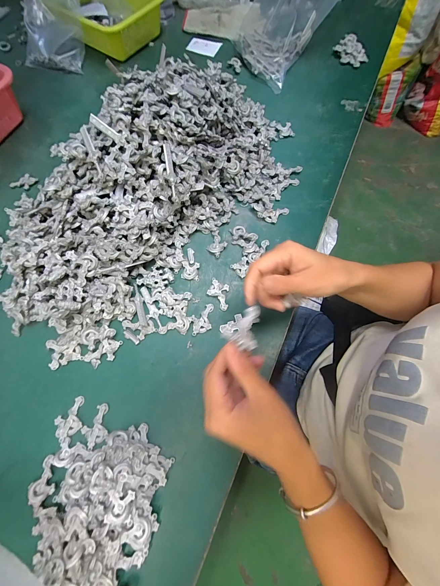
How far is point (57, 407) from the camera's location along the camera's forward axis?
1.106 feet

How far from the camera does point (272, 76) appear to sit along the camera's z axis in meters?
0.54

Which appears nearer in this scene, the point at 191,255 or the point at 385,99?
the point at 191,255

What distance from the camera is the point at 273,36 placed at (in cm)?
58.5

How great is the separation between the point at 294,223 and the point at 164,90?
27.3 centimetres

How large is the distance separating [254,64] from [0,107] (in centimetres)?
53.2

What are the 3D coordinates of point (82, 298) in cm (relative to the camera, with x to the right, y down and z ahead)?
(-18.7, 0.8, 34.2)

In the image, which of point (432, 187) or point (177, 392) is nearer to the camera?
point (177, 392)

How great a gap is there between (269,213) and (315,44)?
1.554 ft

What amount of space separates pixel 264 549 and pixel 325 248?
104.7 cm

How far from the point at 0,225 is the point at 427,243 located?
1615 mm

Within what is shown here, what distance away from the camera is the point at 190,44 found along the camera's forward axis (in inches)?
24.69

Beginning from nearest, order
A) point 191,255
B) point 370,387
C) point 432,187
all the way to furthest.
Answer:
point 370,387 → point 191,255 → point 432,187

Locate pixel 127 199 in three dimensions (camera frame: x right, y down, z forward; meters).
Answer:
(-0.128, -0.129, 0.349)

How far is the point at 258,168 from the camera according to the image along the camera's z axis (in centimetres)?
43.8

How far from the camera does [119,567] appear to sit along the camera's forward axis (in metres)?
0.27

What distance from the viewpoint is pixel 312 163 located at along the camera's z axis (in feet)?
1.51

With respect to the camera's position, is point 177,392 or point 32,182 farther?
point 32,182

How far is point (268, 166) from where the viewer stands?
442mm

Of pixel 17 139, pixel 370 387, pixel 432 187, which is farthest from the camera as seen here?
pixel 432 187

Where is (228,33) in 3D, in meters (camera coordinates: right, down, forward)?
(0.021, -0.633, 0.615)

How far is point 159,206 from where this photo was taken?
14.64 inches

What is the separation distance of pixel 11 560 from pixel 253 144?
646mm
